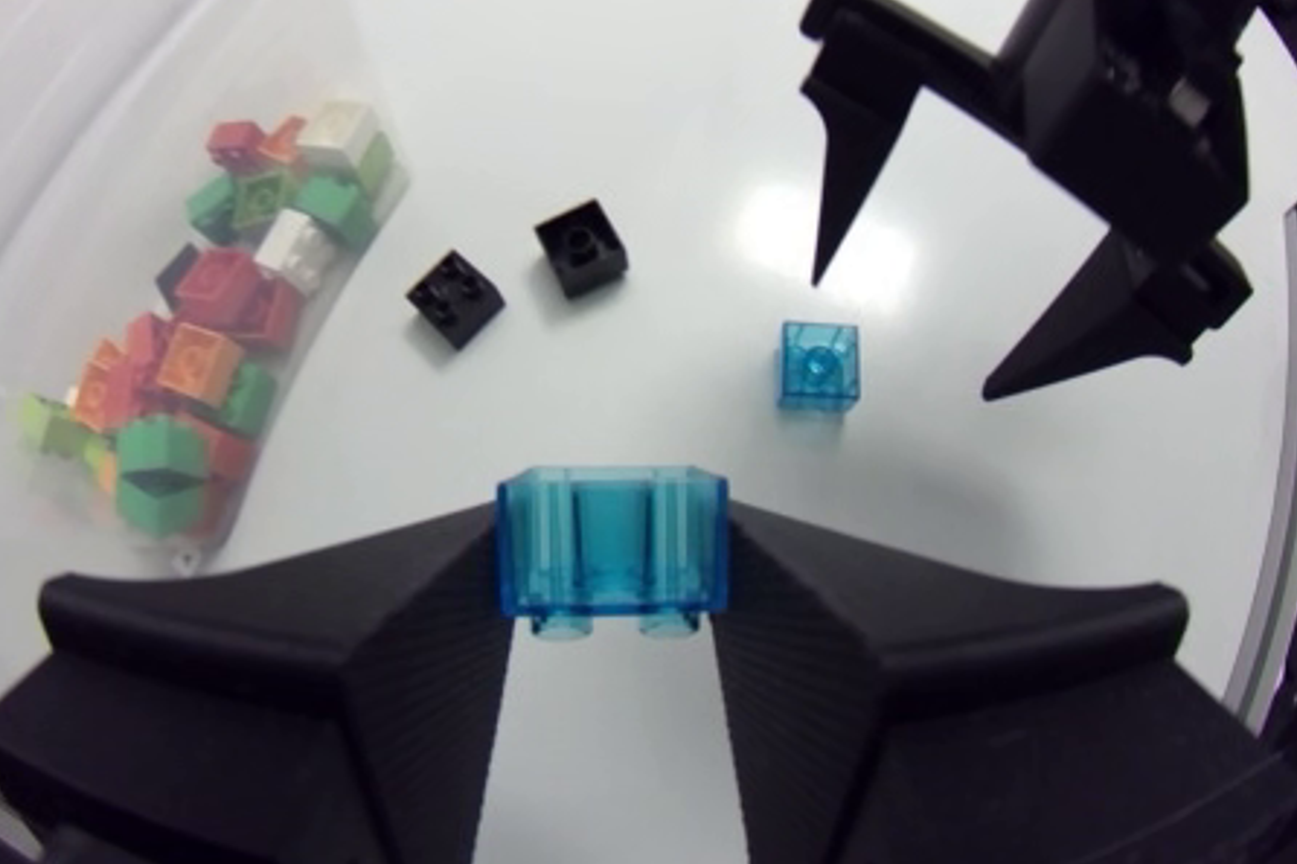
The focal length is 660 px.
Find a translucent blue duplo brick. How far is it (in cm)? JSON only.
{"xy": [615, 533], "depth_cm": 9.1}
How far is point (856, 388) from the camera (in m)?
0.245
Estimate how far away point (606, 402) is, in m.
0.279
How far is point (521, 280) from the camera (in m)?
0.306
